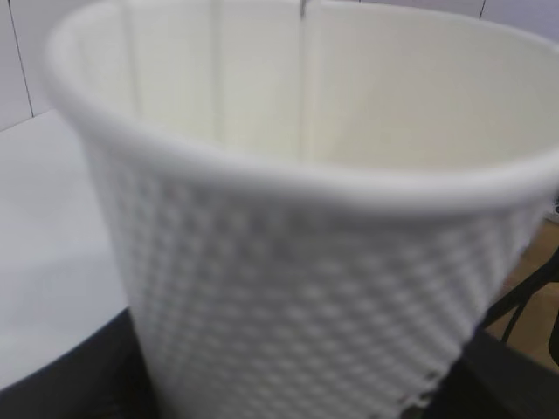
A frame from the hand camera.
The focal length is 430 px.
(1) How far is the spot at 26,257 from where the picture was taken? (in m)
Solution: 0.36 m
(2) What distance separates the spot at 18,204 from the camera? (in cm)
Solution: 43 cm
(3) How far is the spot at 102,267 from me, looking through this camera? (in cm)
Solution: 36 cm
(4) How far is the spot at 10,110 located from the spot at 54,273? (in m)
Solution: 0.28 m
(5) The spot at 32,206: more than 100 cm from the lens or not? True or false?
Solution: False
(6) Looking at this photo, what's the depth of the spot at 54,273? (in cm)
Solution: 35 cm
